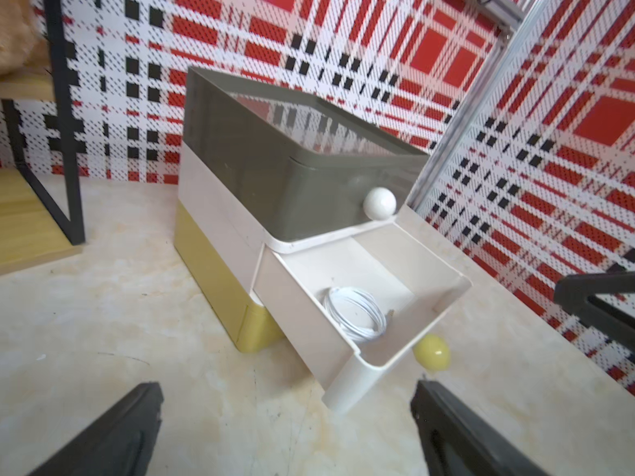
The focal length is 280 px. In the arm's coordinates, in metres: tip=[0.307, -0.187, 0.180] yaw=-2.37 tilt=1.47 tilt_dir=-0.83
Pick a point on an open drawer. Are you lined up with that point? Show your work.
Open drawer: at (296, 326)
Spot straight below the gripper: below the picture
Offset right in the picture ≈ 0.030 m
Offset up in the picture ≈ 0.095 m
Picture right, in the arm's axes = (cos(yaw), sin(yaw)) = (cos(-2.37), sin(-2.37)) = (-0.717, -0.697)
Picture up, in the arm's axes = (-sin(yaw), cos(yaw)) = (0.697, -0.717)
Move = offset right × picture right + offset up × picture up = 0.030 × (-0.717, -0.697) + 0.095 × (0.697, -0.717) = (0.045, -0.089) m
New position = tip + move = (0.307, -0.187) + (0.045, -0.089) = (0.352, -0.276) m
Length of the move = √(0.045² + (-0.089)²) = 0.100 m
Lined up (within 0.02 m)? 0.100 ≥ 0.02, so no
